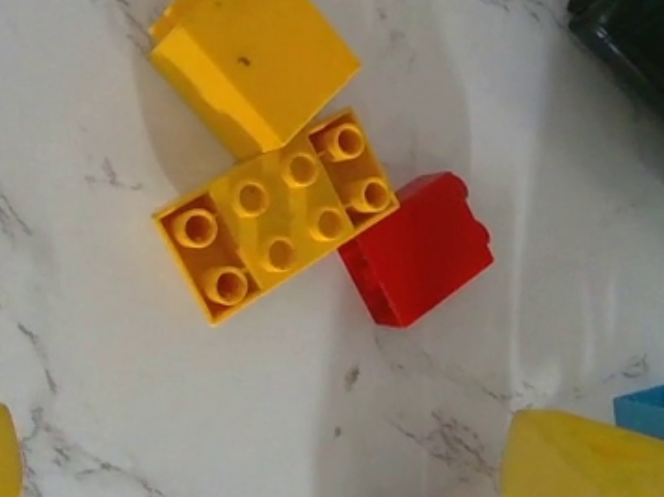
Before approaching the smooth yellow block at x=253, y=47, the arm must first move 0 cm left and 2 cm up.
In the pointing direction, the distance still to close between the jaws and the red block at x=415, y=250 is 11 cm.
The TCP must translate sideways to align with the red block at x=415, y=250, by 4 cm right.
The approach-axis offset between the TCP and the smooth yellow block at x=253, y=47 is 10 cm.
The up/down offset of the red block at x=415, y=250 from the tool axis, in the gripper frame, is 4 cm down.
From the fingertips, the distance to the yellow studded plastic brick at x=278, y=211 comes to 10 cm.
